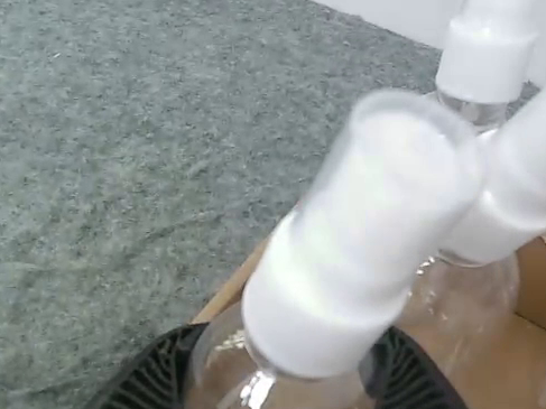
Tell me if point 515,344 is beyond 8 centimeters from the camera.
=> Yep
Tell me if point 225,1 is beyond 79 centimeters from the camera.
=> Nope
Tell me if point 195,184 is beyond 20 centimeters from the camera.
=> Yep
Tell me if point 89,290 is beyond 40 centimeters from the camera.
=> Nope
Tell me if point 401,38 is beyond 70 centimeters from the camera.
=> Nope
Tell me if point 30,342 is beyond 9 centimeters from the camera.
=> Yep
